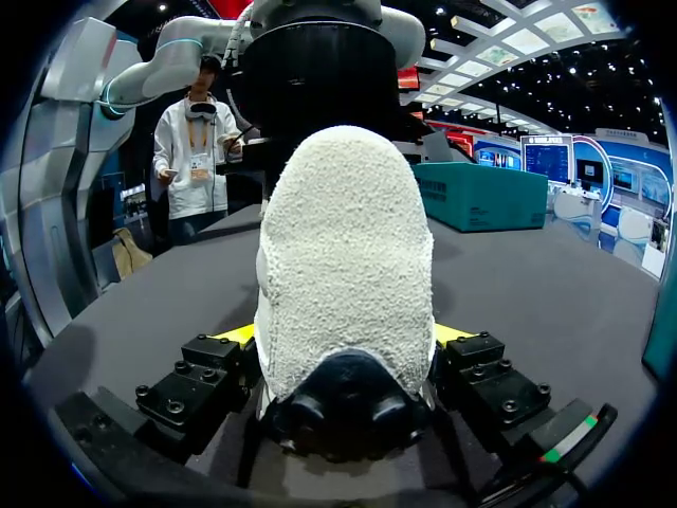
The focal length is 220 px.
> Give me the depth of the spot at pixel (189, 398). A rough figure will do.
4cm
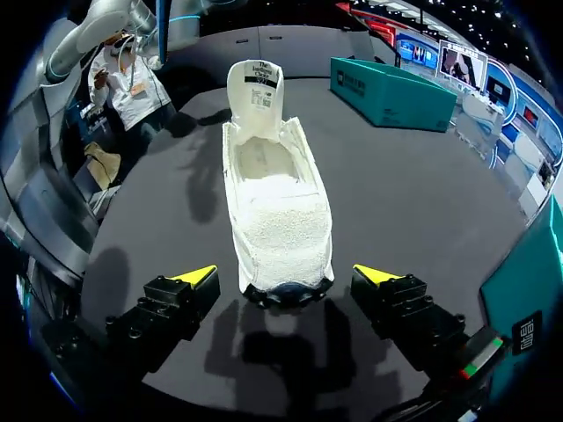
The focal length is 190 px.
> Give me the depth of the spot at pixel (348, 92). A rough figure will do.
48cm
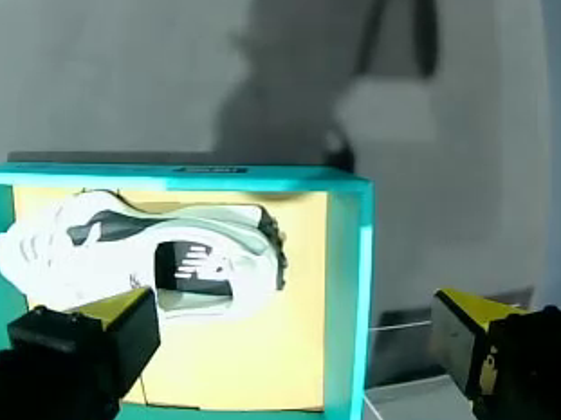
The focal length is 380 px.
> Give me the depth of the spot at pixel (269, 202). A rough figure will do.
37cm
